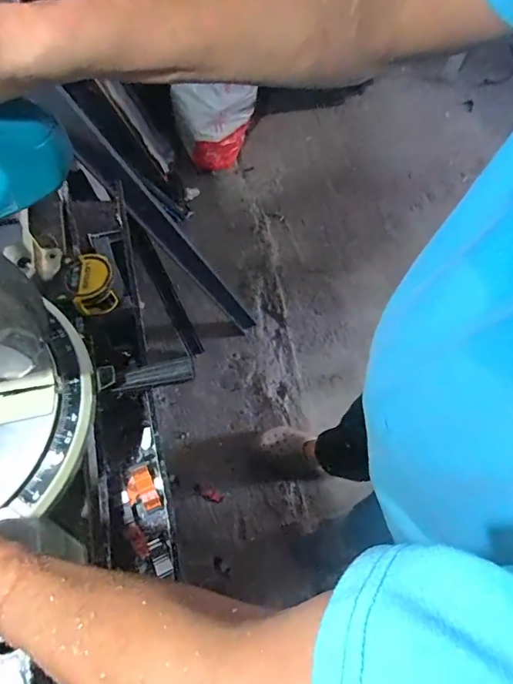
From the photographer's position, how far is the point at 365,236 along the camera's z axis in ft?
5.980

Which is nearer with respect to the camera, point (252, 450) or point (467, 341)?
point (467, 341)

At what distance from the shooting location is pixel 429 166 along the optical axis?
1871 mm

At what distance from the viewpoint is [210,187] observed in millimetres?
1789

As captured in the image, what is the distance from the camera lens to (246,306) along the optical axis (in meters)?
1.577

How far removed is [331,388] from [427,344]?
3.719 feet

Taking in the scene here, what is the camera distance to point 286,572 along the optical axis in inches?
48.61

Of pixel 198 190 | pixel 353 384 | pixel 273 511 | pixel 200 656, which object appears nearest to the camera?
pixel 200 656

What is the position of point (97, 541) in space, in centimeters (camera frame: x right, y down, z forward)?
(-17.2, 21.7, 51.1)

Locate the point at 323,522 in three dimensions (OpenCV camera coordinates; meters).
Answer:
(0.184, 0.500, 1.304)

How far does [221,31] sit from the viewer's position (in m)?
0.292

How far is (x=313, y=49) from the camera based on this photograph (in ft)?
1.031

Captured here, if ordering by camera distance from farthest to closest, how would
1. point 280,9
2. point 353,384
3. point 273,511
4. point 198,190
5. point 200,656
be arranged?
point 198,190 > point 353,384 > point 273,511 > point 280,9 > point 200,656

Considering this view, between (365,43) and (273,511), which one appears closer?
(365,43)

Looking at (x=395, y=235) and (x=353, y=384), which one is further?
(x=395, y=235)

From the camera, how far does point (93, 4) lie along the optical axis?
0.269 m

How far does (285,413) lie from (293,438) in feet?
0.279

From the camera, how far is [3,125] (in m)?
0.290

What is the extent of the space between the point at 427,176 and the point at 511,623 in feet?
6.451

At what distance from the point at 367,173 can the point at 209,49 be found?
1728mm

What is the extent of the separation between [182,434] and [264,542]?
37.6 cm

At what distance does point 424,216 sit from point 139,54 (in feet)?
5.679

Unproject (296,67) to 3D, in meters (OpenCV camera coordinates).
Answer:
(0.027, -0.187, 0.320)
